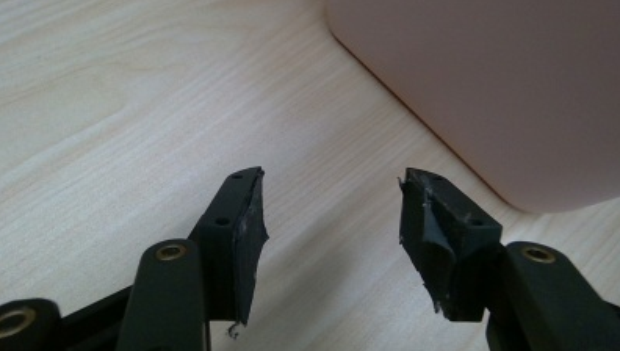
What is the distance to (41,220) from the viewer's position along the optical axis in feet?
0.413

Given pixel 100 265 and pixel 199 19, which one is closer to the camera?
pixel 100 265

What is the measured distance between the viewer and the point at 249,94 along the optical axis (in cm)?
15.8

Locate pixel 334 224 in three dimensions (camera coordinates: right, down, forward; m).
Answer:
(0.010, 0.020, 0.140)

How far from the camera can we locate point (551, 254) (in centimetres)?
6.8

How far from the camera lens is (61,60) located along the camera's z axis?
151mm

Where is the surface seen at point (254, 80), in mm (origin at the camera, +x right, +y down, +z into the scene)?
(-26, -45, 161)

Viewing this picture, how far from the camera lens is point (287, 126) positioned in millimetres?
154

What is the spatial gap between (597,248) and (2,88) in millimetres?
269

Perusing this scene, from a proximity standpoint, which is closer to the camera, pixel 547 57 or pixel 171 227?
pixel 547 57

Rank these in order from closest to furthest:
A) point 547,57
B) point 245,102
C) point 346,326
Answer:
point 547,57, point 346,326, point 245,102

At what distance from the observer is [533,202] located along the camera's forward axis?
143 mm

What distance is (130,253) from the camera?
0.412ft

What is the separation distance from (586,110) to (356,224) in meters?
0.085

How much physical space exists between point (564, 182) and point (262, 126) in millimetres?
121

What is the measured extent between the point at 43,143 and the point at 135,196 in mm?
45

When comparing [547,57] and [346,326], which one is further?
[346,326]

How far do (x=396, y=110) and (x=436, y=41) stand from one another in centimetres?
4.0

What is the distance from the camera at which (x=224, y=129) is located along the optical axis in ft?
0.491

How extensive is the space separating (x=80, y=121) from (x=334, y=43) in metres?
0.124

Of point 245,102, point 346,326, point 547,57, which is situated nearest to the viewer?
point 547,57

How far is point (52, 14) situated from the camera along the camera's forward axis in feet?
0.522

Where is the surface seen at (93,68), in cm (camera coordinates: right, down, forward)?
(-9.8, -4.9, 15.2)
